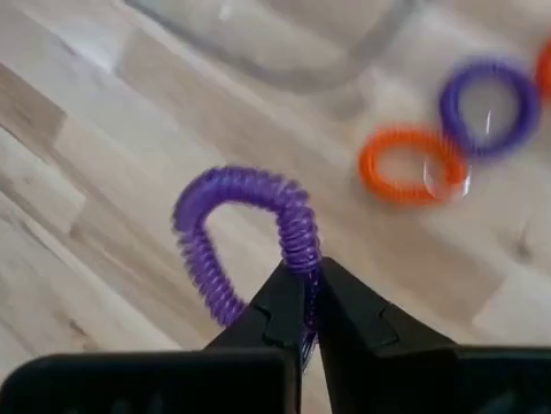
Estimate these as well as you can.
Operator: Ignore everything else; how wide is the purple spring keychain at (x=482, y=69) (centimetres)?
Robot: 5.1 centimetres
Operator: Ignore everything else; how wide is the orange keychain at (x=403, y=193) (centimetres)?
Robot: 5.8 centimetres
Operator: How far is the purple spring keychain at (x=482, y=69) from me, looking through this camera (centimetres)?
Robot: 20.1 centimetres
